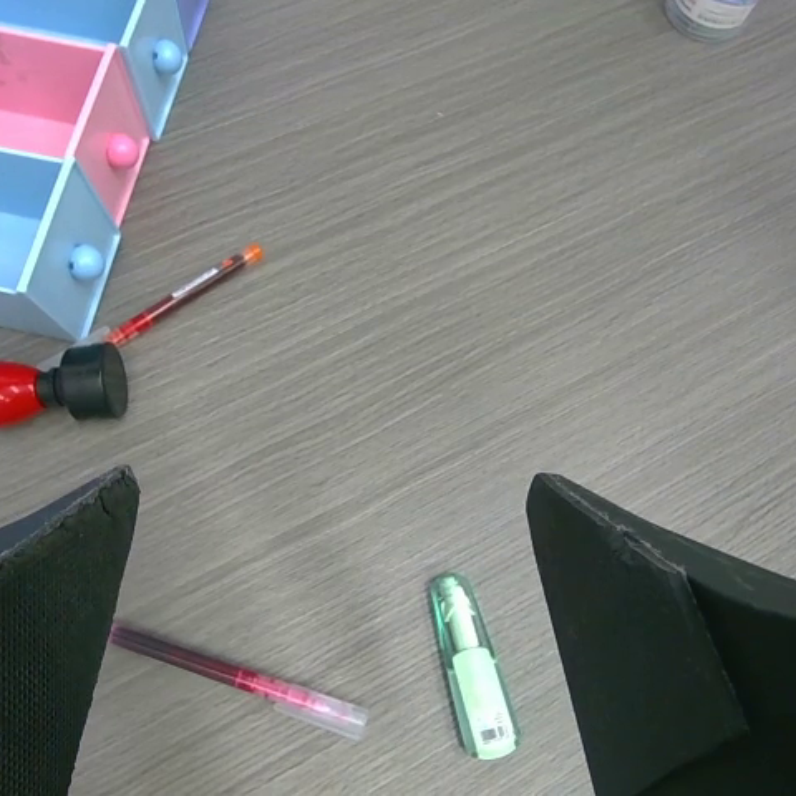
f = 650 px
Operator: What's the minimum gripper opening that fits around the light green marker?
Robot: 0.025 metres.
